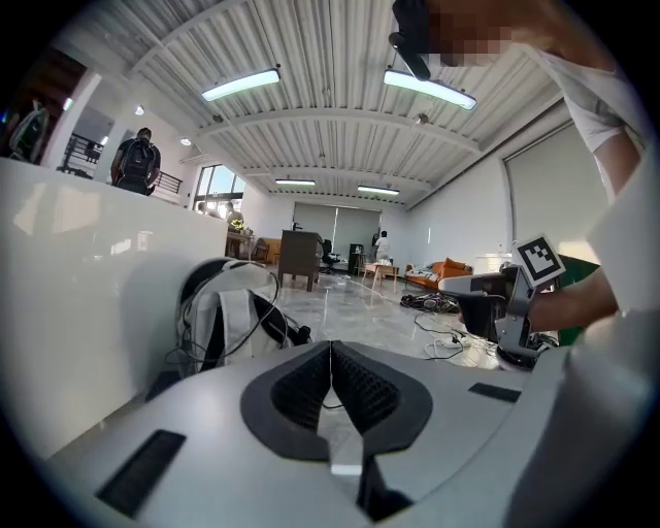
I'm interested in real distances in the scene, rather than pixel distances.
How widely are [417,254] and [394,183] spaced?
90.58 inches

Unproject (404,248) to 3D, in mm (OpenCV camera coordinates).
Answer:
(2656, -617, 5058)

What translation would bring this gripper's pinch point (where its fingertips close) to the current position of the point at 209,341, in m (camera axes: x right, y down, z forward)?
(-0.289, 0.128, 0.188)

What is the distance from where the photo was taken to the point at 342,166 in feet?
12.280

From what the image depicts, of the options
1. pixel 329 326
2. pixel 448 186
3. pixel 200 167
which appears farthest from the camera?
pixel 200 167

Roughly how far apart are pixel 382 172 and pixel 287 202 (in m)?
3.220

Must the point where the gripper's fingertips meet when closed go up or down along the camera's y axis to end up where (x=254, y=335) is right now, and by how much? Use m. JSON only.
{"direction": "down", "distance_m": 0.158}

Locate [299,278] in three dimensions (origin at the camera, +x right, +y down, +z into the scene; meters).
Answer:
(-0.525, 0.244, 2.856)

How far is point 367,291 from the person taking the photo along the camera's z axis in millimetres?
2464

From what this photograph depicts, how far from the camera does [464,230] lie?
263.6 centimetres

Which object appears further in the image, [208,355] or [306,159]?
[306,159]

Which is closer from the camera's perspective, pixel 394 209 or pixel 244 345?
pixel 244 345

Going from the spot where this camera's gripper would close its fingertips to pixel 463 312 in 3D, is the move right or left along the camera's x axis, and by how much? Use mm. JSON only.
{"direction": "right", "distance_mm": 216}

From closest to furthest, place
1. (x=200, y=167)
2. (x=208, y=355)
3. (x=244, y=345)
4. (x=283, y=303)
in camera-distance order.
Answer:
(x=208, y=355) < (x=244, y=345) < (x=283, y=303) < (x=200, y=167)

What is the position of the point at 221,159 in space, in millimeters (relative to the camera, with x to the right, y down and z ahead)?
(-2666, -2670, 3005)

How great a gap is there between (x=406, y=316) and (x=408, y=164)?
363.1 centimetres

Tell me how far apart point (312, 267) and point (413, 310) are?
4.205ft

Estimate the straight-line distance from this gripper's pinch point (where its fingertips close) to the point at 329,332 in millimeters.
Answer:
890

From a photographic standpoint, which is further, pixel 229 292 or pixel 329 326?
pixel 329 326

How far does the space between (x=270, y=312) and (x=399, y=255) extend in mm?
5323

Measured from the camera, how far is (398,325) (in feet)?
3.682

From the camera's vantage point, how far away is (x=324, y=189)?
502.9cm

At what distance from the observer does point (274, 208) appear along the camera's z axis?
515.1 centimetres

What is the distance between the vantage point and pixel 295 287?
2.172m

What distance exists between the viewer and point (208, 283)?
30.7 centimetres

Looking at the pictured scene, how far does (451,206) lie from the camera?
3060 mm

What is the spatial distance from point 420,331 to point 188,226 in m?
1.453
